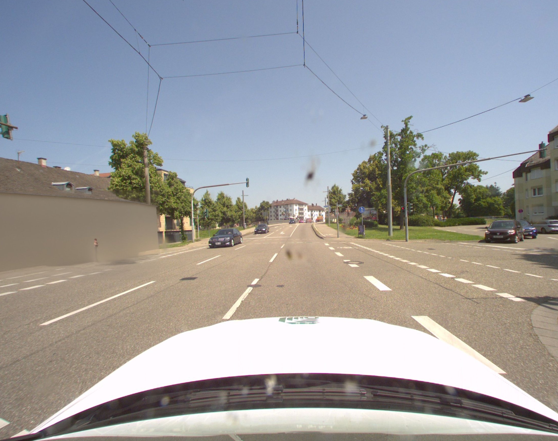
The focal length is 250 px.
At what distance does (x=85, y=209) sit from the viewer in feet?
107

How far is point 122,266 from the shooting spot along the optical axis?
11.8 meters

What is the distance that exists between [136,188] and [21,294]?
19765 millimetres

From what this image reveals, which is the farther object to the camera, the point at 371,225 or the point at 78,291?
the point at 371,225

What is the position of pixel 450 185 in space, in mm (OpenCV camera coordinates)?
(44202, -8764, 60402)

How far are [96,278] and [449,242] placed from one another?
21072 mm

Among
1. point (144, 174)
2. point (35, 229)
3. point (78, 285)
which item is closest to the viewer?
point (78, 285)

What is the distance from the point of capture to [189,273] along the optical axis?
28.9 feet

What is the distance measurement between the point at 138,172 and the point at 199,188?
5.83 meters

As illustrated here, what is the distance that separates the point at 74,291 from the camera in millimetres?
7012

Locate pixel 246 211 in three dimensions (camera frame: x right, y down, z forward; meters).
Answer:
(-6.97, -1.93, 54.90)

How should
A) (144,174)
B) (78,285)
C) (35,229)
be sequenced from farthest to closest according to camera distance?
(35,229) > (144,174) > (78,285)

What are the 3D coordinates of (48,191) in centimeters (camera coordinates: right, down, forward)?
(-2549, -313, 2931)

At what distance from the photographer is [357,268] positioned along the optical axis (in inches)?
328

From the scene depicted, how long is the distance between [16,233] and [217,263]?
27.1 meters

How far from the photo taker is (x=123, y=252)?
2492cm

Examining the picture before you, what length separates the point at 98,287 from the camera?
7.42m

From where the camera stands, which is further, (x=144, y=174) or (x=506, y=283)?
(x=144, y=174)

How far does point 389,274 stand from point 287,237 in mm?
20196

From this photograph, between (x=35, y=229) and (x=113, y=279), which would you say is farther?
(x=35, y=229)

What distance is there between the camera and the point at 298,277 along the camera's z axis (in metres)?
7.28

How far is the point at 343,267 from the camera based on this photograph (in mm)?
8549

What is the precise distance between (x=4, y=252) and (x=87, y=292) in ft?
89.3
